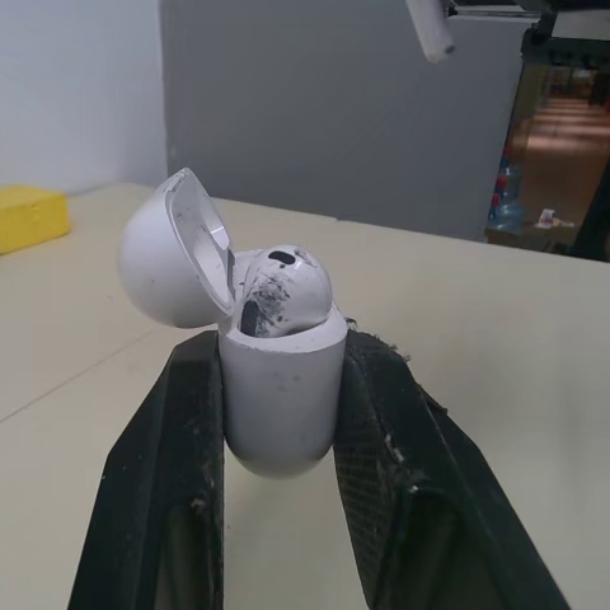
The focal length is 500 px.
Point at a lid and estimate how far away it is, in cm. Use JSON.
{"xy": [176, 259], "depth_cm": 7.1}
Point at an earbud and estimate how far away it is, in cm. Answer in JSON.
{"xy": [289, 289], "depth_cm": 7.3}
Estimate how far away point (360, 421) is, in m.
0.071
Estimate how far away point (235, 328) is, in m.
0.075
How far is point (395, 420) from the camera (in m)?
0.066
